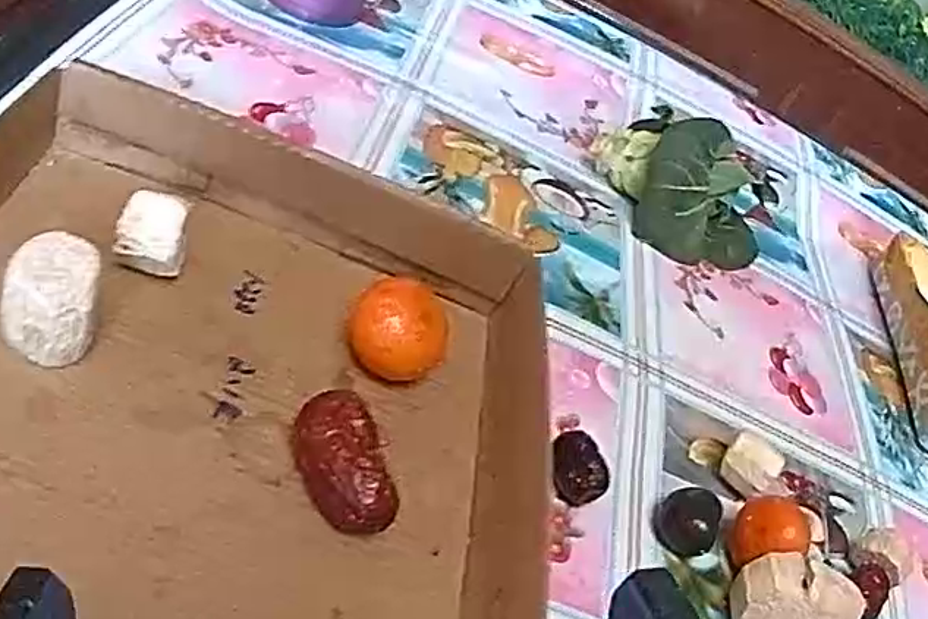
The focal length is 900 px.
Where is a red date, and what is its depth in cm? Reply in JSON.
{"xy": [334, 440], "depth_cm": 26.4}
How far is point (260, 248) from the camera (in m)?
0.347
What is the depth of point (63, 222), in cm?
32.2
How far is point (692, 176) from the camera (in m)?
0.457
